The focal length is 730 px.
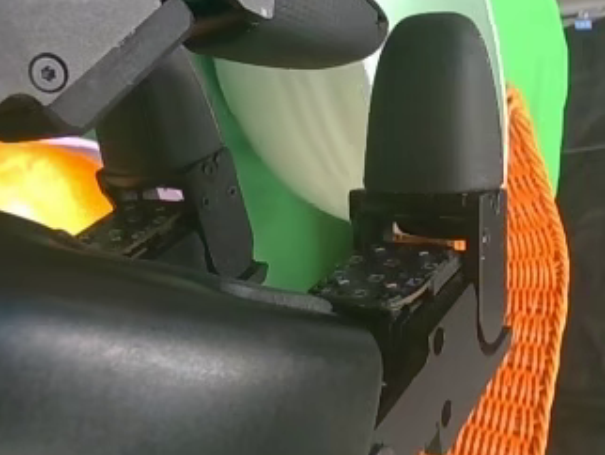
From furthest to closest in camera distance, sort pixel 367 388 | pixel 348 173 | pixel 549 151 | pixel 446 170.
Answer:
pixel 549 151 > pixel 348 173 > pixel 446 170 > pixel 367 388

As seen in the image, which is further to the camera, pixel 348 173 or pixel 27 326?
pixel 348 173

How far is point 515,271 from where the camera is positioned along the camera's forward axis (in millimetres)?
532

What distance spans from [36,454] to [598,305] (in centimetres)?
102.5

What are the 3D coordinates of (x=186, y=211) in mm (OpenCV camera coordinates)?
(-26, -4, 170)

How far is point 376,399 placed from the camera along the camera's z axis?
10.4 centimetres

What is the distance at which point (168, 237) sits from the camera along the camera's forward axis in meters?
0.165

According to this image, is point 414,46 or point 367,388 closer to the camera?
point 367,388

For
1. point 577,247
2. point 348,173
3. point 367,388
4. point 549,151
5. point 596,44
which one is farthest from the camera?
point 596,44

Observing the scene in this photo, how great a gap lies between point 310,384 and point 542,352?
0.438m

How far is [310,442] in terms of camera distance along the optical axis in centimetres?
9.3

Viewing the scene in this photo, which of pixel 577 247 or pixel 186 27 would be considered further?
pixel 577 247

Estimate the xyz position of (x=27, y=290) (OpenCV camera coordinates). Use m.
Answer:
(-0.026, 0.006, 0.074)

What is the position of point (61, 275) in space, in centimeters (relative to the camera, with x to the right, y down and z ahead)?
(-2.4, 0.5, 7.7)

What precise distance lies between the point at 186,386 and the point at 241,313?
0.041 ft

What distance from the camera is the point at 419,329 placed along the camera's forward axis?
5.07 inches

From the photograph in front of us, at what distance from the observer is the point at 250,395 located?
0.280 ft

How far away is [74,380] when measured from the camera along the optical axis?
2.87 inches

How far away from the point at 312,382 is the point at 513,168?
1.402 feet

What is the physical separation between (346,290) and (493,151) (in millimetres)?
42

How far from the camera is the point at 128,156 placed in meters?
0.168

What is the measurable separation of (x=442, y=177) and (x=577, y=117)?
1.155m

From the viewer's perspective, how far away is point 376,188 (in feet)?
0.495
